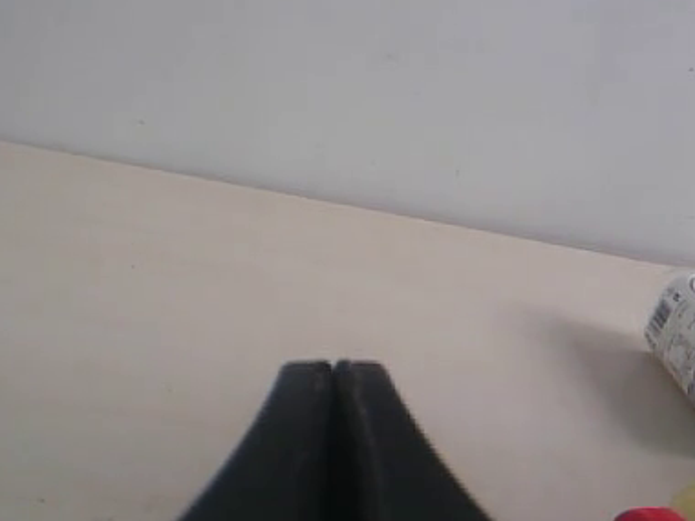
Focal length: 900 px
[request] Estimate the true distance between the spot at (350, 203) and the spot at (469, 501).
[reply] In the real scene, the spot at (350, 203) and the spot at (469, 501) are separated by 0.645 meters, point to point.
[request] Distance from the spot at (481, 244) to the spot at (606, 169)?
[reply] The spot at (481, 244) lies at a distance from the spot at (606, 169) of about 0.123 meters.
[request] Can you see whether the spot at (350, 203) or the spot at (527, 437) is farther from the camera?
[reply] Checking the spot at (350, 203) against the spot at (527, 437), the farther from the camera turns out to be the spot at (350, 203).
